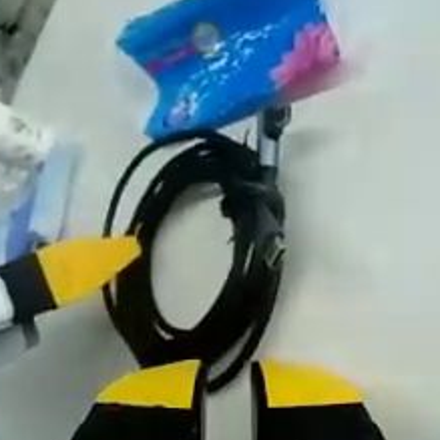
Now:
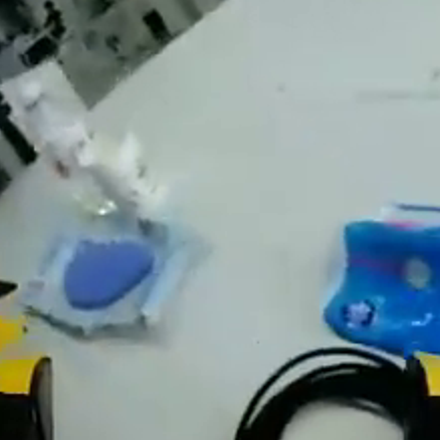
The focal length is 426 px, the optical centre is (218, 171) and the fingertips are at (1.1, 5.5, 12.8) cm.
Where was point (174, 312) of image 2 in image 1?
[70, 220]
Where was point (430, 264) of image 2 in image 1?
[214, 21]
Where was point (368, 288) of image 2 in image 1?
[177, 85]
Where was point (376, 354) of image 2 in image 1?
[196, 134]
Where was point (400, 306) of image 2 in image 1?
[206, 78]
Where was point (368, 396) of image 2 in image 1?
[208, 178]
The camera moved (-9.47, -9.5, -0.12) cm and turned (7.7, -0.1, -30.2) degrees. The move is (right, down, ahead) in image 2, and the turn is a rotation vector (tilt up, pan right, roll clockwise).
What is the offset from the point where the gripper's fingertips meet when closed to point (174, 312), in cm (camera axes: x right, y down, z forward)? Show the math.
Same point in image 1: (70, 220)
Lens distortion: small
Without the rotation = (70, 220) rotated by (-7.7, 0.1, 30.2) degrees = (50, 194)
Disparity in x = 50 - 174 = -124 px
Pixels from centre = 50 - 218 = -168 px
Depth = (focal length * move right - pixels from centre * move ahead) / disparity = (426 * (-9.47) - (-168) * (-0.12)) / (-124) = (-4034.22 - 20.16) / (-124) = -4054.38 / (-124) = 32.7 cm
Right of the camera: about -3.5 cm
Down from the camera: about 11.3 cm
Offset = (right, down, depth) - fingertips = (-3.5, 11.3, 32.7) - (1.1, 5.5, 12.8) = (-4.6, 5.8, 19.9) cm
Would closing now pinch that exact spot? no
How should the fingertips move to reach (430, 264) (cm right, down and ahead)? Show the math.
Same point in image 1: (214, 21)
Lens distortion: too large to triangulate
Estimated depth: about 22.2 cm
Right of the camera: about 12.4 cm
Down from the camera: about 5.4 cm
Offset = (right, down, depth) - fingertips = (12.4, 5.4, 22.2) - (1.1, 5.5, 12.8) = (11.3, -0.1, 9.4) cm
Would closing now pinch that exact spot? no
